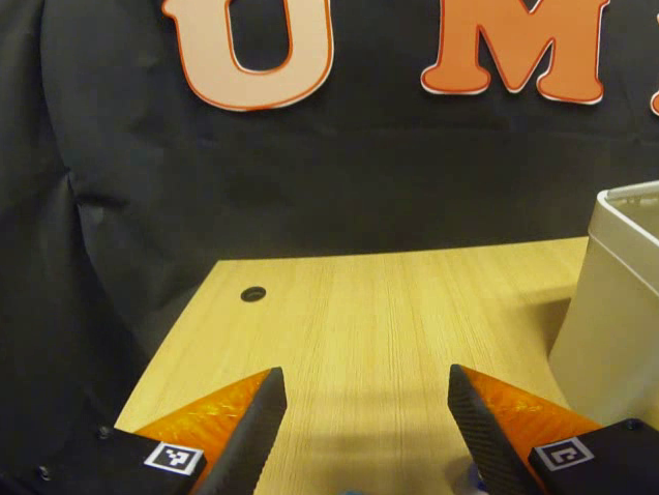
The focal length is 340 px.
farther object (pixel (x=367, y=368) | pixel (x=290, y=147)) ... Pixel (x=290, y=147)
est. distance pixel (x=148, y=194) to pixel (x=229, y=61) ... 29.8 cm
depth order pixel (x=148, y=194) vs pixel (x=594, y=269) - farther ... Pixel (x=148, y=194)
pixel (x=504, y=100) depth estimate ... 40.6 cm
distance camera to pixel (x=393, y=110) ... 44.2 cm
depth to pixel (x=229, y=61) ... 40.8 cm
